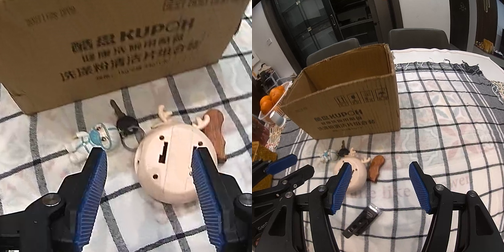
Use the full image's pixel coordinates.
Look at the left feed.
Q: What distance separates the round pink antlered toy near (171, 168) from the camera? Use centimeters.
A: 19.4cm
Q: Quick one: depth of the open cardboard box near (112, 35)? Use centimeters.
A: 17.3cm
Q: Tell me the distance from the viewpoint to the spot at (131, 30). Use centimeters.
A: 17.5cm
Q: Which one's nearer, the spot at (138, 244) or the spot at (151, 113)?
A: the spot at (138, 244)
